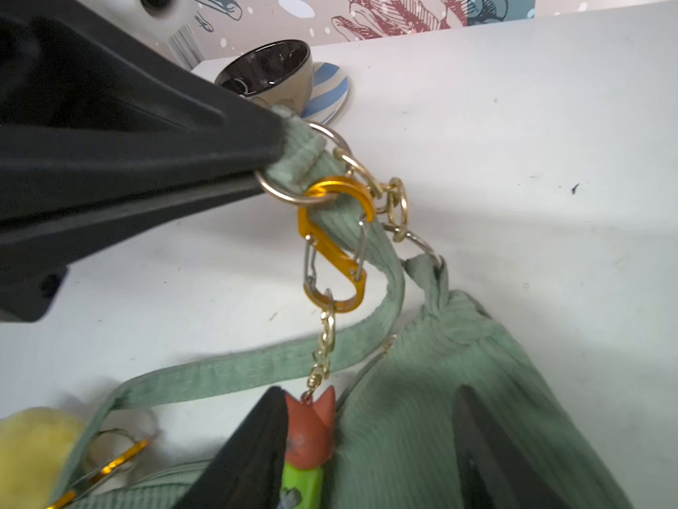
Operator: I need to line up with the yellow plush decoration. How far sideways? Reply in plain English.
Robot: About 18.2 centimeters left, I think.
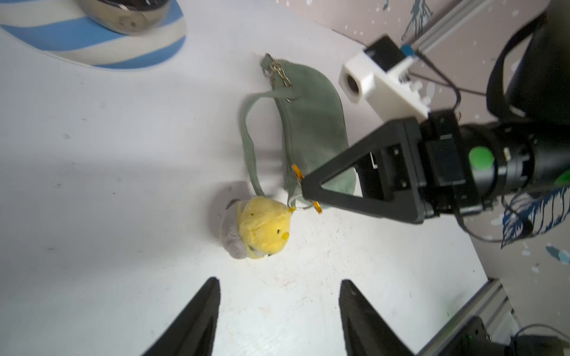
Operator: I need to line up with the striped plate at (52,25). How far sideways? Reply in plain English.
Robot: About 25.0 centimeters left, I think.
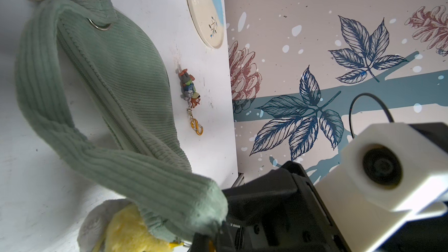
Operator: I need to line up with the sage-green ribbed bag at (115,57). How far sideways? Reply in plain English.
Robot: About 12.3 centimeters left, I think.
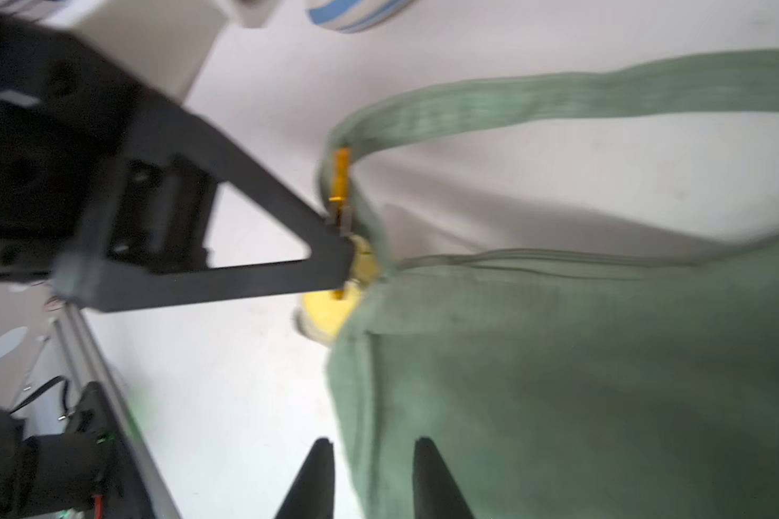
Operator: I need to line up with the striped plate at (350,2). How far sideways? Reply in plain English.
Robot: About 2.5 centimeters left, I think.
